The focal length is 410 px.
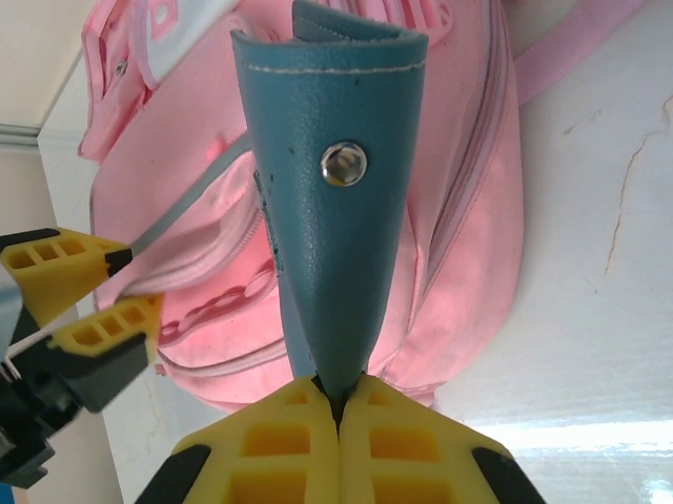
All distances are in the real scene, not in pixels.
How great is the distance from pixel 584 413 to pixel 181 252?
0.246m

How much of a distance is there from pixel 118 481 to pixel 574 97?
0.882 m

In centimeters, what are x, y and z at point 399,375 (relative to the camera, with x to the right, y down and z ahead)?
(3.5, 6.6, 22.1)

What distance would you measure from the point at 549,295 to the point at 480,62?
5.55 inches

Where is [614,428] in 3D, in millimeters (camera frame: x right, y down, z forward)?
(156, 98, 227)

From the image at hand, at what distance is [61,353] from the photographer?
177 millimetres

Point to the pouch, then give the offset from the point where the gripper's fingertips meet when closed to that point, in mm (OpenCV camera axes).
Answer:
(337,211), offset (-1, -40, -29)

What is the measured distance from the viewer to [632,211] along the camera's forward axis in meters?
0.211

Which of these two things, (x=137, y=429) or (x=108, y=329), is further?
(x=137, y=429)

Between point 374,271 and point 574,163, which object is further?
point 574,163

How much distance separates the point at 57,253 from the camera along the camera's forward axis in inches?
8.39

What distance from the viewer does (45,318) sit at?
225 millimetres

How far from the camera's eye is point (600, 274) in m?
0.223

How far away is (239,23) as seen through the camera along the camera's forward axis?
7.90 inches

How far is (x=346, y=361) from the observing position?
80 mm

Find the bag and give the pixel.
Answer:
(463, 211)

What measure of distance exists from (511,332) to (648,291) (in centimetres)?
7.5

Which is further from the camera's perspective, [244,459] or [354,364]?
[354,364]

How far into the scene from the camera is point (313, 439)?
66mm
